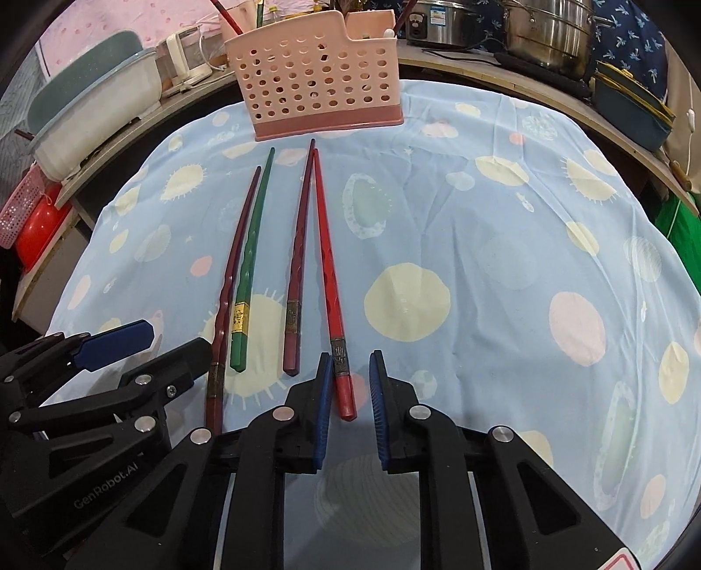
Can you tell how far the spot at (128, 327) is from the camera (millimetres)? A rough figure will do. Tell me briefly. Depth: 118 mm.
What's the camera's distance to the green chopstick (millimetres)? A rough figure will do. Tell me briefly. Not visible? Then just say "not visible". 171 mm, roughly.
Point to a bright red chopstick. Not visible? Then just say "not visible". (326, 262)
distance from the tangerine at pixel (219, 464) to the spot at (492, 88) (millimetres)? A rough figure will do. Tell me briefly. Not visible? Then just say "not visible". not visible
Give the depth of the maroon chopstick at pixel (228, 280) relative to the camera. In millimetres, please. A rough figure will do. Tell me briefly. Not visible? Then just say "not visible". Depth: 165 mm.
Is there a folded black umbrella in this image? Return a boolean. False
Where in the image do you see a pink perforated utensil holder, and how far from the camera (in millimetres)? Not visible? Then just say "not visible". (319, 74), 213 mm
